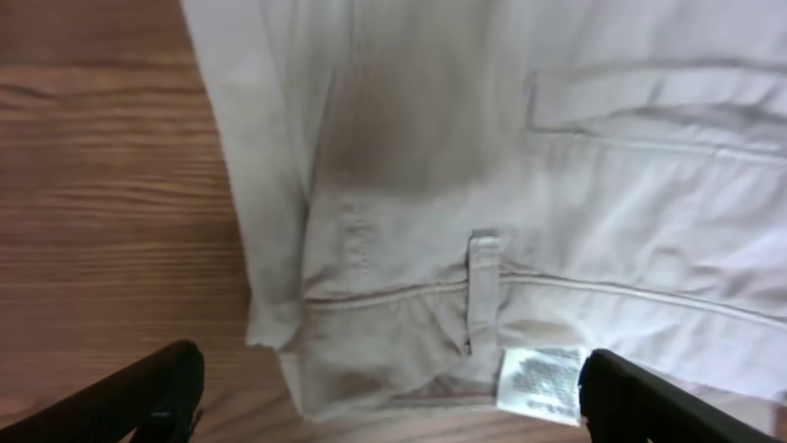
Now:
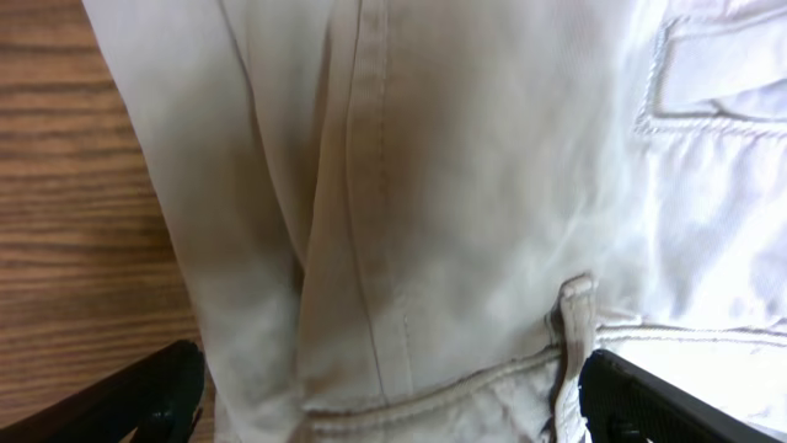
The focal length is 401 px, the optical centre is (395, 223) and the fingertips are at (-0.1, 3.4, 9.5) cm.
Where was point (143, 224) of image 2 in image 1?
[214, 181]
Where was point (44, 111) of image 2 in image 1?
[162, 104]
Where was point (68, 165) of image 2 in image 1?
[174, 139]
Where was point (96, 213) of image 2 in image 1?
[187, 171]
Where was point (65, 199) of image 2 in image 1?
[168, 161]
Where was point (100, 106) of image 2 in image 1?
[198, 102]
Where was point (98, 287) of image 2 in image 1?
[185, 221]
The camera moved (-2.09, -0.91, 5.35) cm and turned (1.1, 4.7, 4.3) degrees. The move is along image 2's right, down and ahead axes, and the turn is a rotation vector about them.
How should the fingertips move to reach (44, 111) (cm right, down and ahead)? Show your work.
Same point in image 1: (162, 104)
Lens distortion: small
With the camera's turn undone = (162, 104) rotated by (-1.1, -4.7, -4.3) degrees = (109, 126)
Shift in x = 109 − 44 = 65 px
Pixels from centre = 109 − 395 = -286 px
Depth = (focal length × move right − pixels from centre × move ahead) ÷ shift = (401 × (-2.09) − (-286) × 5.35) ÷ 65 = (-838.09 − (-1530.1)) ÷ 65 = 692.01 ÷ 65 = 10.6 cm
Right of the camera = (x − centre x) × depth ÷ focal length = (44 − 395) × 10.6 ÷ 401 = -9.3 cm
Down from the camera = (y − centre y) × depth ÷ focal length = (111 − 223) × 10.6 ÷ 401 = -3.0 cm
From the fingertips = (right, down, depth) − fingertips = (-9.3, -3.0, 10.6) − (-0.1, 3.4, 9.5) = (-9.2, -6.4, 1.1) cm
Between the fingers? no
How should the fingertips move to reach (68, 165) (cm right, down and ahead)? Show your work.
Same point in image 1: (174, 139)
Lens distortion: small
With the camera's turn undone = (174, 139) rotated by (-1.1, -4.7, -4.3) degrees = (124, 162)
Shift in x = 124 − 68 = 56 px
Pixels from centre = 124 − 395 = -271 px
Depth = (focal length × move right − pixels from centre × move ahead) ÷ shift = (401 × (-2.09) − (-271) × 5.35) ÷ 56 = (-838.09 − (-1449.85)) ÷ 56 = 611.76 ÷ 56 = 10.9 cm
Right of the camera = (x − centre x) × depth ÷ focal length = (68 − 395) × 10.9 ÷ 401 = -8.9 cm
Down from the camera = (y − centre y) × depth ÷ focal length = (165 − 223) × 10.9 ÷ 401 = -1.6 cm
From the fingertips = (right, down, depth) − fingertips = (-8.9, -1.6, 10.9) − (-0.1, 3.4, 9.5) = (-8.8, -5.0, 1.4) cm
Between the fingers? no
